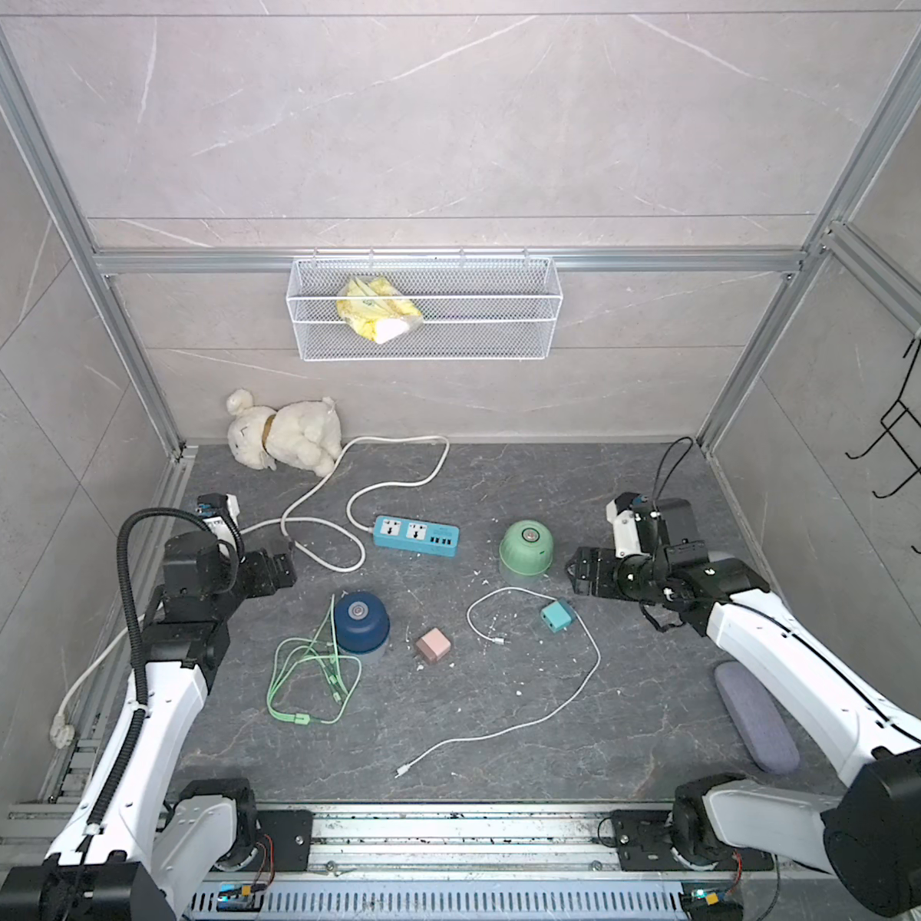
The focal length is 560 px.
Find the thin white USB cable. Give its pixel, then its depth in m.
(587, 631), 0.945 m
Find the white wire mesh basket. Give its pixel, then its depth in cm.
(503, 302), 92.9 cm
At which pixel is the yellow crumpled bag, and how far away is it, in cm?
(376, 308), 86.5 cm
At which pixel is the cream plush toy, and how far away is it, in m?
(311, 429), 1.112 m
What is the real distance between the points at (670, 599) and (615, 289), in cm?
62.4
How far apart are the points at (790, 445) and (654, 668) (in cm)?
48.3
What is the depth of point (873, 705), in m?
0.446
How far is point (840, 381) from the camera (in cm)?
86.1
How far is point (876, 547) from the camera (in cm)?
84.3
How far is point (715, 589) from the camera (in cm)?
57.0
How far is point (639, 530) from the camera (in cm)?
68.0
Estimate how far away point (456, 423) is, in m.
1.237
